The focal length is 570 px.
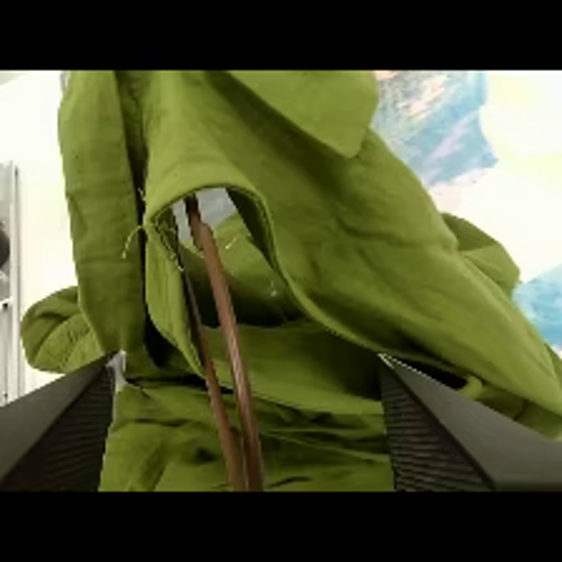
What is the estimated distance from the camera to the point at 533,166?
524mm

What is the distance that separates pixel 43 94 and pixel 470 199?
0.785 m

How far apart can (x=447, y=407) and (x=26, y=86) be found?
1.117 m

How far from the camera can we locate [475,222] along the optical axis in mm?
507

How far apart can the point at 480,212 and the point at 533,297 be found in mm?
102

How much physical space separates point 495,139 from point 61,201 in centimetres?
52.7

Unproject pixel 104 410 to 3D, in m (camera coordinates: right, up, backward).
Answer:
(-0.032, -0.023, -0.133)

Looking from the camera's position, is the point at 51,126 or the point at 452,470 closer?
the point at 452,470

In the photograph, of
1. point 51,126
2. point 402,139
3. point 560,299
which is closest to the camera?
point 560,299

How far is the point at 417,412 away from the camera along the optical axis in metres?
0.113

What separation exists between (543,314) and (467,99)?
11.83 inches

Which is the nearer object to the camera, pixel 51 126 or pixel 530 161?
pixel 530 161

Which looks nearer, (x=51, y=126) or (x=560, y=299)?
(x=560, y=299)

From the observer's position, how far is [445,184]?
1.808 ft

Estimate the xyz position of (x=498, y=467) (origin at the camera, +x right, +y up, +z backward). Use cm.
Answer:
(4.2, -2.6, -9.6)

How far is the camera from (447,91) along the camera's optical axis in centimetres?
64.6

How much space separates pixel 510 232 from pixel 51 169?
2.037 ft

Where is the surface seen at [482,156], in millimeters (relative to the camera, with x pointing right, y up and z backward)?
(231, 149, -557)

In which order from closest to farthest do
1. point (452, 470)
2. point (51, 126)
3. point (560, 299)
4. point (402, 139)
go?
point (452, 470)
point (560, 299)
point (402, 139)
point (51, 126)

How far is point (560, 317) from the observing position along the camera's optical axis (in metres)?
0.431

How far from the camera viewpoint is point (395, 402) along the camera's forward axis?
0.123m

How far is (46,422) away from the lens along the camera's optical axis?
12.0 centimetres

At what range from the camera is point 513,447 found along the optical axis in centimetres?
10.1
